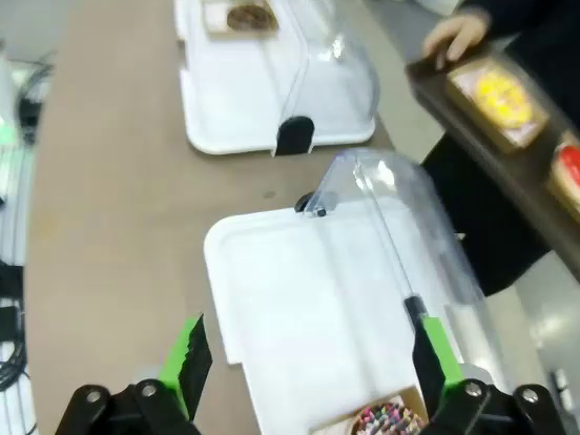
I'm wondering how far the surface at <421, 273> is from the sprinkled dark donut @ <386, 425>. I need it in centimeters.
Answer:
roughly 19 cm
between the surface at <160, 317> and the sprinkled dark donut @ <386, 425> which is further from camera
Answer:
the surface at <160, 317>
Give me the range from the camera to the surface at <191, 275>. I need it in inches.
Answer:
roughly 18 in
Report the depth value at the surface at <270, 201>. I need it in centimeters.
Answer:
roughly 53 cm
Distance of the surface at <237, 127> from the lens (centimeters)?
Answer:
roughly 58 cm
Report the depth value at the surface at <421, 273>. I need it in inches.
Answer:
roughly 12 in
